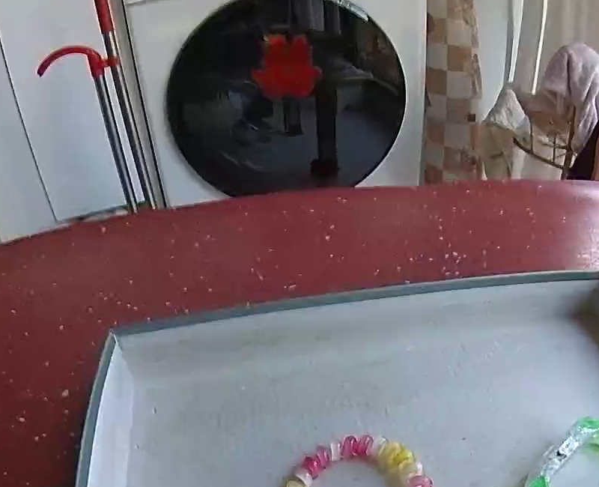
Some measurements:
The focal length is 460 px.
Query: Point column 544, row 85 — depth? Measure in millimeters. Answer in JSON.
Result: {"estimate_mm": 761}
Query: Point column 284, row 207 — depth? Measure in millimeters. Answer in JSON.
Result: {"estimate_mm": 377}
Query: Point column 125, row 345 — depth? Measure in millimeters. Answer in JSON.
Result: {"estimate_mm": 211}
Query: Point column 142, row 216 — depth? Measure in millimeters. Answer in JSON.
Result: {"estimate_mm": 384}
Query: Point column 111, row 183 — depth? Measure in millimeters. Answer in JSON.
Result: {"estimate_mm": 977}
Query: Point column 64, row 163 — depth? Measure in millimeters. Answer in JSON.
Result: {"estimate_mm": 921}
